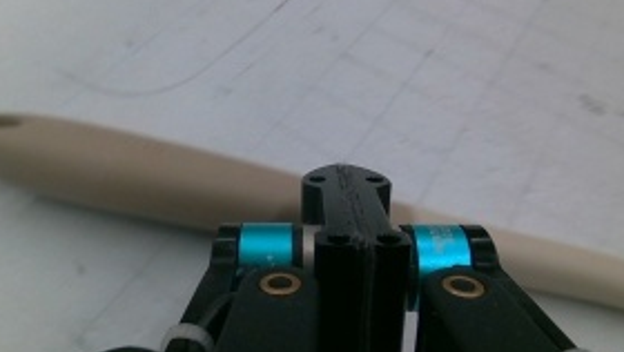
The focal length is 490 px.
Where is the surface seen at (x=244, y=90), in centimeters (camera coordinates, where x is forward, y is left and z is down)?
(15.5, 2.2, -2.7)

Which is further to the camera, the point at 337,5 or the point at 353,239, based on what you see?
the point at 337,5

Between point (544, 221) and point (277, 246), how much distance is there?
0.09 metres

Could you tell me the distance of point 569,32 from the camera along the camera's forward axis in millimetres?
186

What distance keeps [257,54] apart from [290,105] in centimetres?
2.6

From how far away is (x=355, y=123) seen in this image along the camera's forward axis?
15.1 centimetres

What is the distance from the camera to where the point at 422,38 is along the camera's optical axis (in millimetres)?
177

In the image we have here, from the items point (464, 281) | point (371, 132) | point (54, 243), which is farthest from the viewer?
point (371, 132)

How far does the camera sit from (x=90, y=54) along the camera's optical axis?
0.16 meters

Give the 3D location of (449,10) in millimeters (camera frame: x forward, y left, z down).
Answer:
(188, -52, -64)

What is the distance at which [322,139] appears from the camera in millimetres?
146

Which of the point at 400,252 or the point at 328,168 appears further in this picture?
the point at 328,168

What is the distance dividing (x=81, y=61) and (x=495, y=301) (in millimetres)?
147

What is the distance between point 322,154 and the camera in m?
0.14

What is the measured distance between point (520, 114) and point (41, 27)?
164mm

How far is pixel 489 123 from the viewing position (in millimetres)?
156

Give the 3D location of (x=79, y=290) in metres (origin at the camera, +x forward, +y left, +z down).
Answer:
(0.113, 0.056, 0.028)

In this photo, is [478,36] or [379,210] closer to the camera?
[379,210]

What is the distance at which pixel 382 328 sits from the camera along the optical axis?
0.07 metres

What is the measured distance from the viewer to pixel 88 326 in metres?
0.11

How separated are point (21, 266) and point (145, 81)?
0.07 m

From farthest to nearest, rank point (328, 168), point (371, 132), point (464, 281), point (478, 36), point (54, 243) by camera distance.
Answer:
point (478, 36) → point (371, 132) → point (54, 243) → point (328, 168) → point (464, 281)

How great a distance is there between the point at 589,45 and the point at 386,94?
0.09m
